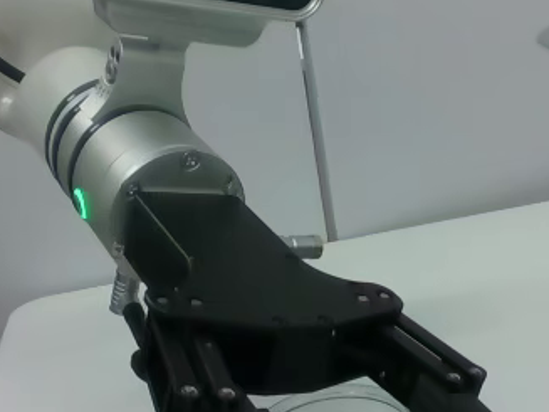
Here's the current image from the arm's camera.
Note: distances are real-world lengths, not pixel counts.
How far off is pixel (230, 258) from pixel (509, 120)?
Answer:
Straight line: 45.3cm.
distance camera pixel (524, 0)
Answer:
Close to 75.0cm.
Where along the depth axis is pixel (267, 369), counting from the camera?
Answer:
Estimated at 34.2cm.
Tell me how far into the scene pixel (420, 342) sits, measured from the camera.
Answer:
It's about 35.7cm away.
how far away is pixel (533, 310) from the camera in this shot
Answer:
Its depth is about 61.5cm.
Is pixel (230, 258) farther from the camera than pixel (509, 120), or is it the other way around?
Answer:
That would be pixel (509, 120).
